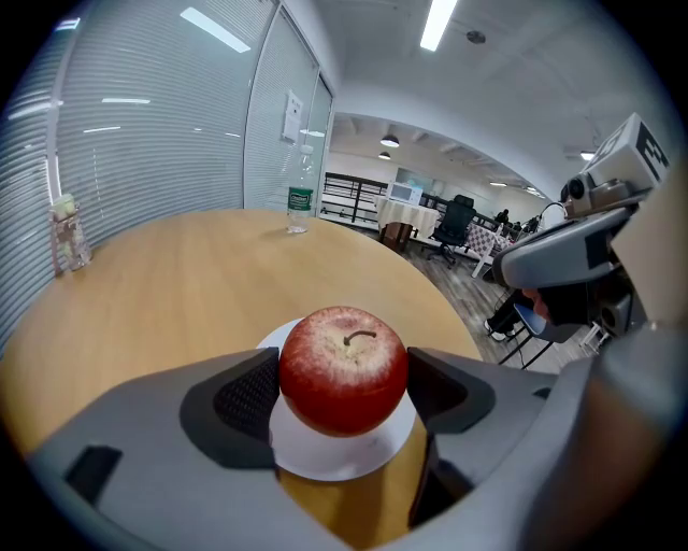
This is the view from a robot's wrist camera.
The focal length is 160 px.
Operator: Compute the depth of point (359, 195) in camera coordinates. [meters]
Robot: 3.08
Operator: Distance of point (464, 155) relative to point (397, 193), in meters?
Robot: 2.74
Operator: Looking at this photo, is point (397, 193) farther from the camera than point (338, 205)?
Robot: No
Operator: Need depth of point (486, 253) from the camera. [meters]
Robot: 2.02
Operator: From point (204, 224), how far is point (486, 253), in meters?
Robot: 3.09
